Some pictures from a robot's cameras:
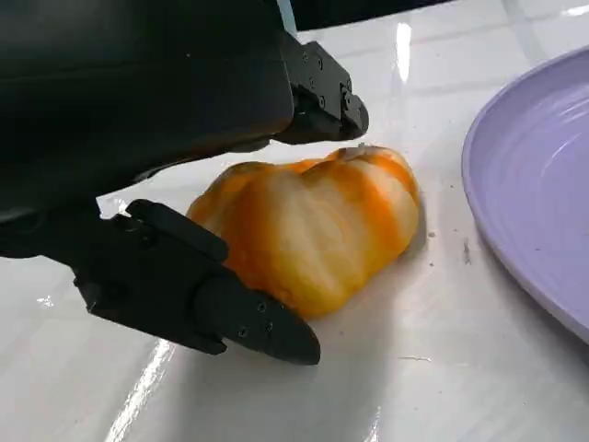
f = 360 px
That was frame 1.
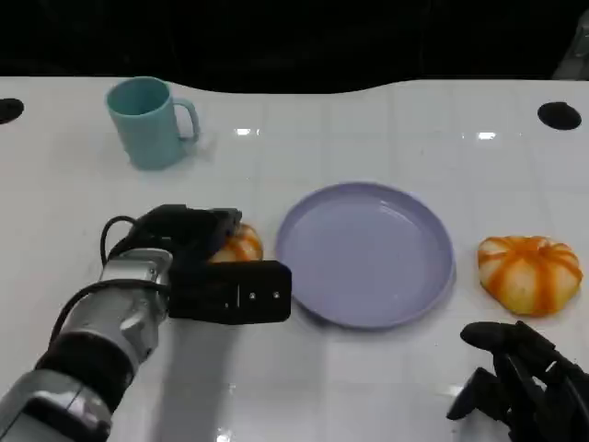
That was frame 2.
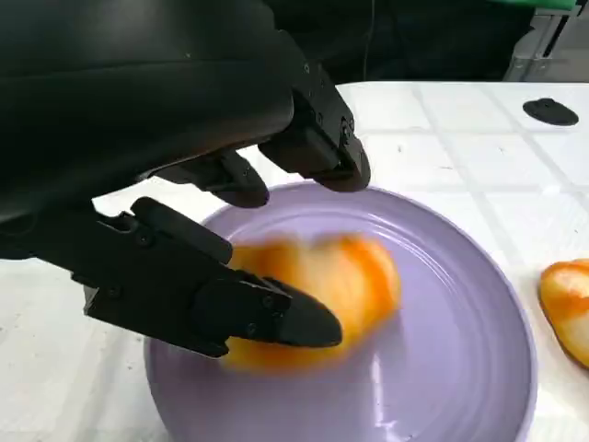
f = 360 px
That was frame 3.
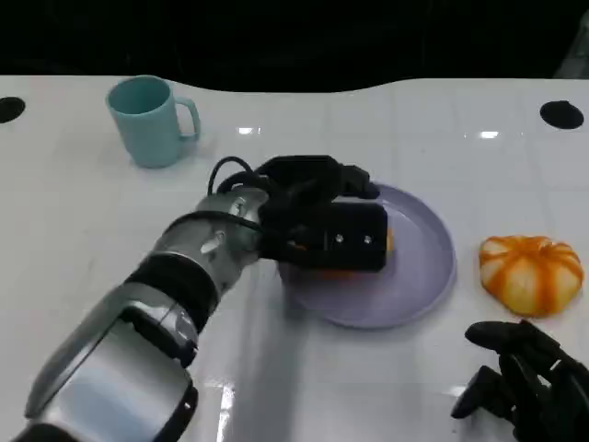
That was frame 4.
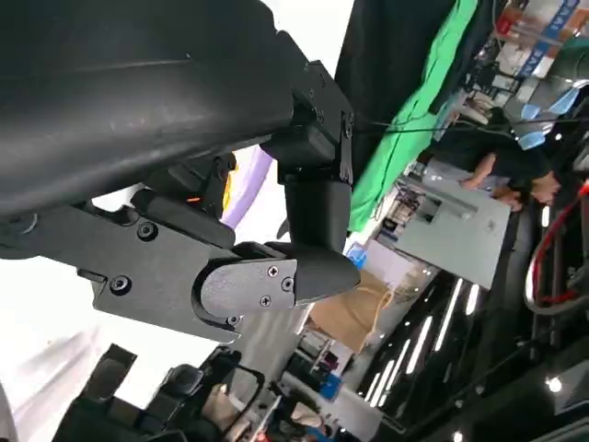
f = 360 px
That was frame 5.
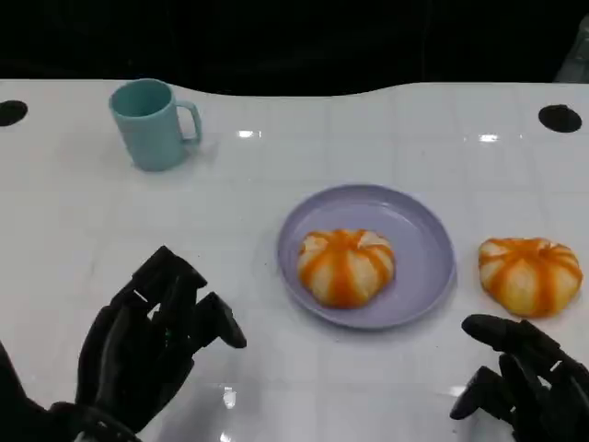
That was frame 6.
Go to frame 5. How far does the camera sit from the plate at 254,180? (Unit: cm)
45.1

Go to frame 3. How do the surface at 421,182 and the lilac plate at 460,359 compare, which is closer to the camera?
lilac plate at 460,359

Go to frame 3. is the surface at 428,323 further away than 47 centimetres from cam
no

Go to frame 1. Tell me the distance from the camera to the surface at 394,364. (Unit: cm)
13.3

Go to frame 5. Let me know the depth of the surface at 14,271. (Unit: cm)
23.8

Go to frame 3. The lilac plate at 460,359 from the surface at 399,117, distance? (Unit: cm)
27.2

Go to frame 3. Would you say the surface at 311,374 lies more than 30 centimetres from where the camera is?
no

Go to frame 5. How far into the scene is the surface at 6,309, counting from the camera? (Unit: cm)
24.8

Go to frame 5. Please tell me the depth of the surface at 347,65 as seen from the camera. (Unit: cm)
62.0

